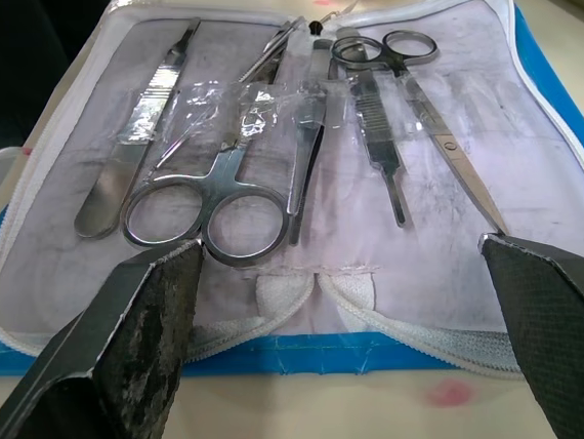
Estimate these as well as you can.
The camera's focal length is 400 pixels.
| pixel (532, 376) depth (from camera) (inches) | 3 |
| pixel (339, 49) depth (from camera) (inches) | 6 |
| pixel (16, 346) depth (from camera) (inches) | 3 |
